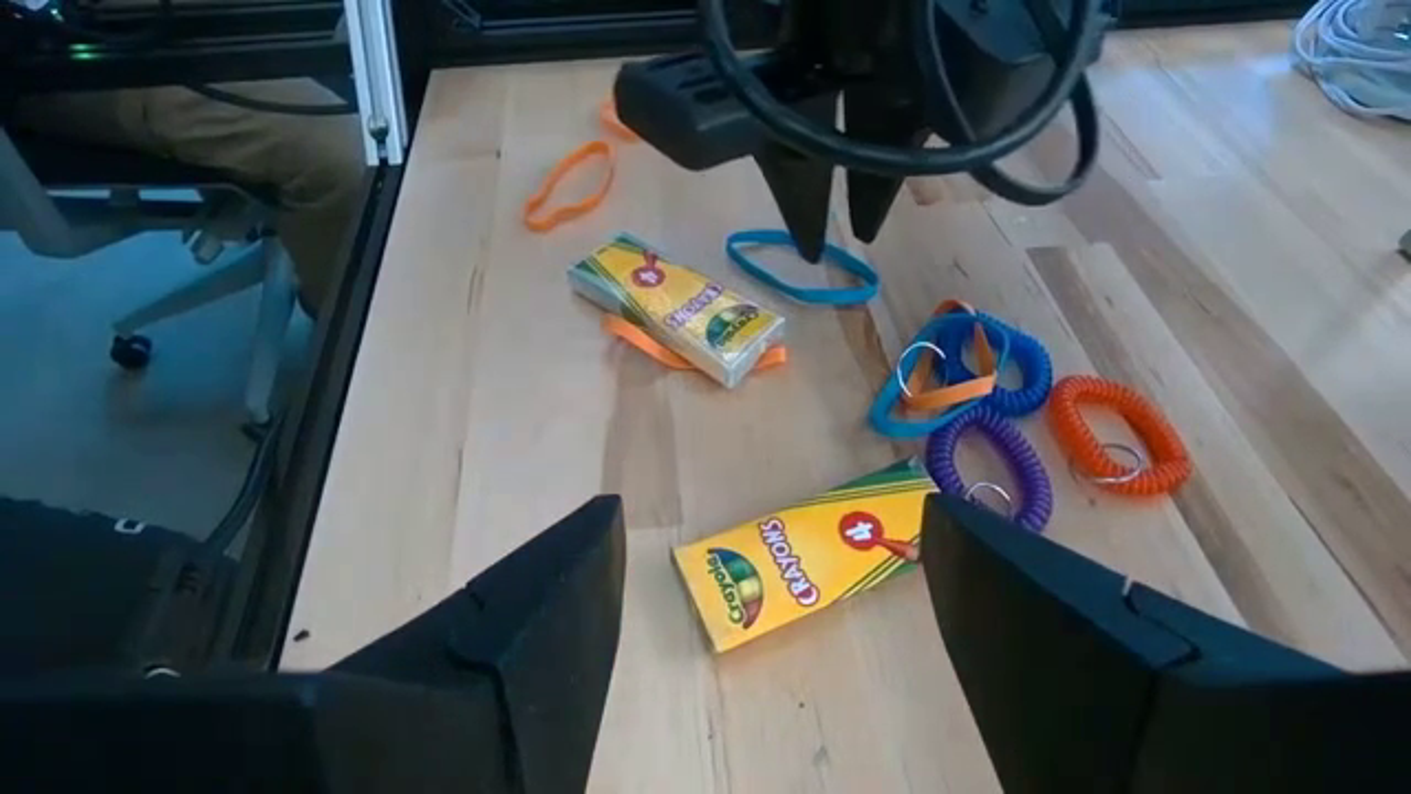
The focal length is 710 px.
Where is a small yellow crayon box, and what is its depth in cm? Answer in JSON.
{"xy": [796, 561], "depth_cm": 23.6}
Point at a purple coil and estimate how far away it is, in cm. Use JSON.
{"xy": [1021, 459], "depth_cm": 27.0}
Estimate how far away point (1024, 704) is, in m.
0.078
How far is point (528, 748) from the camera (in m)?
0.064
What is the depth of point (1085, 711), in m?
0.067
